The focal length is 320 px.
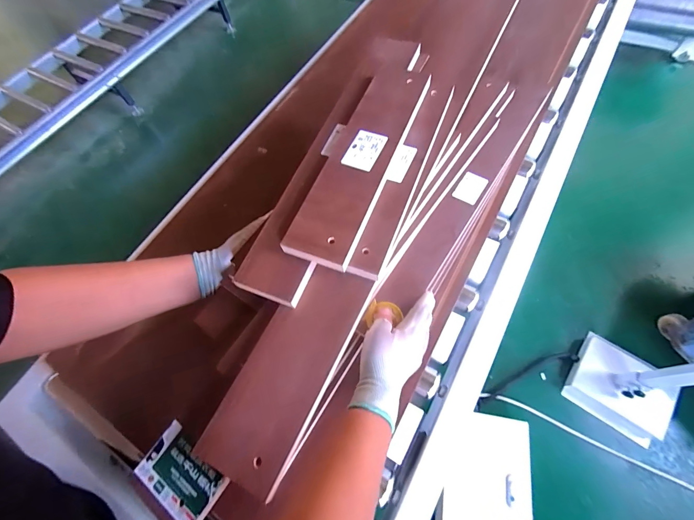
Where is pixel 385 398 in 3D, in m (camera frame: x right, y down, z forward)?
(0.044, 0.159, 0.368)

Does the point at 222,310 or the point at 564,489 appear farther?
the point at 564,489

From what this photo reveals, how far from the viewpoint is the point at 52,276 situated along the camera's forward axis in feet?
1.166

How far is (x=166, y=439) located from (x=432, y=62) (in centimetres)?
65.4

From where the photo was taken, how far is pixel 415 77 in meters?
0.472

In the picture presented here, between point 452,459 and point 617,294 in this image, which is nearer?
point 452,459

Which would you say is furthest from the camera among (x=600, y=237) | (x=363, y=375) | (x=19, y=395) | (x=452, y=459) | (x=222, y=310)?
(x=600, y=237)

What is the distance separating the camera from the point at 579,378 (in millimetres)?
1242

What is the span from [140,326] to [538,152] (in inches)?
33.99

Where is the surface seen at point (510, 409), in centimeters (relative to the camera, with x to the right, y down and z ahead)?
(62.0, 56.6, 121.3)

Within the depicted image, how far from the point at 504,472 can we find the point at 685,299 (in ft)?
3.939

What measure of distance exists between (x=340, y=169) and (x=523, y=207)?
0.431 metres

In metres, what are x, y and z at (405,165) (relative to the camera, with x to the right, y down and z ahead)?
(0.077, -0.124, 0.421)

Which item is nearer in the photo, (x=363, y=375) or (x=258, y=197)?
(x=363, y=375)

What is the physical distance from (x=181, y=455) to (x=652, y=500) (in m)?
1.603

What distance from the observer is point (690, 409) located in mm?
1253

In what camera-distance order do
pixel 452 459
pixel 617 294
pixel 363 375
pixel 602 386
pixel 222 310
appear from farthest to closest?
1. pixel 617 294
2. pixel 602 386
3. pixel 452 459
4. pixel 222 310
5. pixel 363 375

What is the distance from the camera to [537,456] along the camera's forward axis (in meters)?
1.190

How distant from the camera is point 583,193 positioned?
6.240ft

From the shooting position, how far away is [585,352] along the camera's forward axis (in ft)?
4.157

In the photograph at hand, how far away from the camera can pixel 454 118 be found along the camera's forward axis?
0.476m

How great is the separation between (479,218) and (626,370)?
3.736 feet

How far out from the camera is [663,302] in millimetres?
1462
